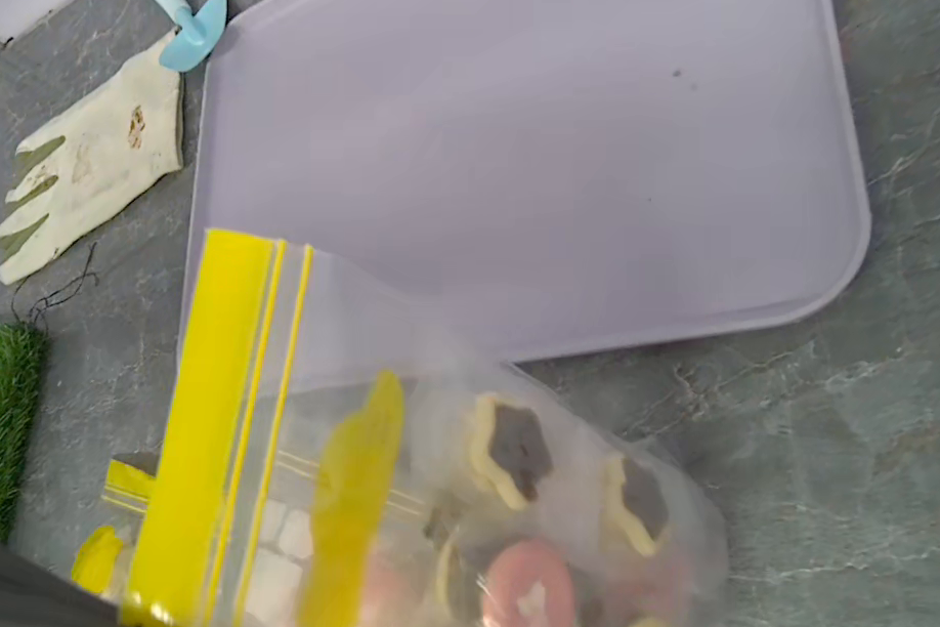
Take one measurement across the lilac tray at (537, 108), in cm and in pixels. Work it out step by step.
Physical span: about 38.7 cm
Edges: (200, 131), (832, 15)
Span in pixels = sqrt((832 - 200)^2 + (131 - 15)^2) = 643 px
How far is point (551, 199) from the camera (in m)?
0.334
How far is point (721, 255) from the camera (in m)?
0.282
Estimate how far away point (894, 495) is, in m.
0.235
